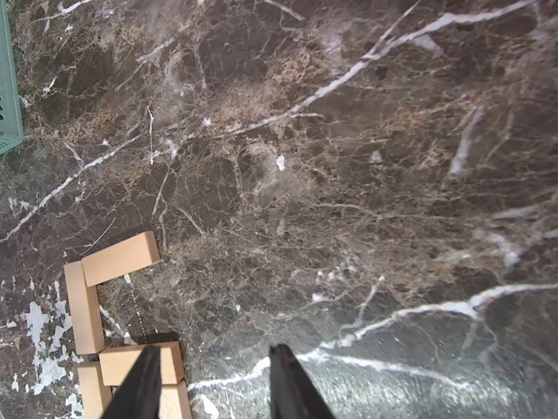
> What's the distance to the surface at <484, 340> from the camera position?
Approx. 8.9 inches.
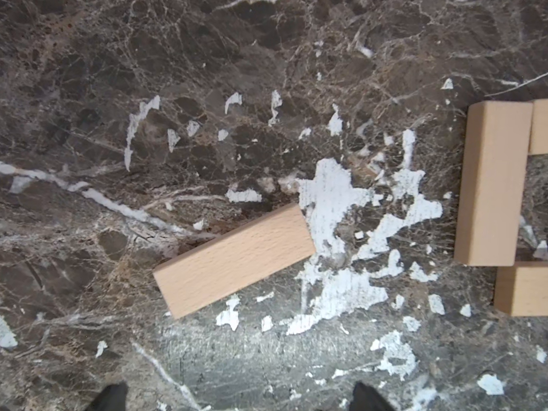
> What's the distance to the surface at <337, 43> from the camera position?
Approx. 7.7 inches.
